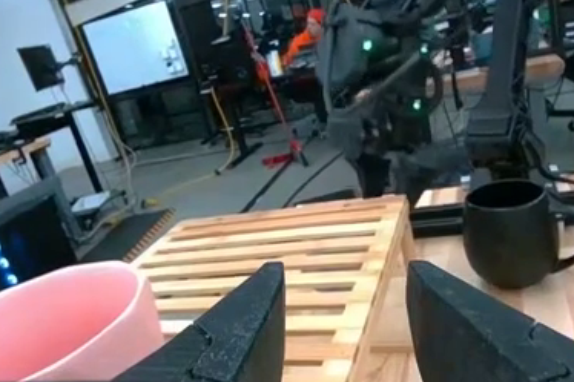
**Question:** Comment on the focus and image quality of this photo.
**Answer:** Slightly soft, with a blurry background.

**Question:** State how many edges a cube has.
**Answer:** A cube has 12 edges.

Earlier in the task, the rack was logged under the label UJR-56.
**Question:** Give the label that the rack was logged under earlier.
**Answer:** The rack was logged under the label UJR-56.

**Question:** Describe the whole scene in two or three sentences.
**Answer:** A slatted wooden rack stands on a light wooden table, with a pink cup or bowl to its left and a black mug to its right. Two dark gripper fingers reach in from the bottom edge. Behind the table is a cluttered workspace with robotic equipment, cables, screens and a person in orange.

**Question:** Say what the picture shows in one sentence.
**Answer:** The picture shows a gripper's view of a wooden slatted rack between a pink container and a black mug in a workshop or lab.

**Question:** Determine the lateral and vertical displacement of the end effector required to align it with the pink mug at pixel (36, 332) in the gripper's frame.
**Answer:** Left 13 cm / down 7 cm

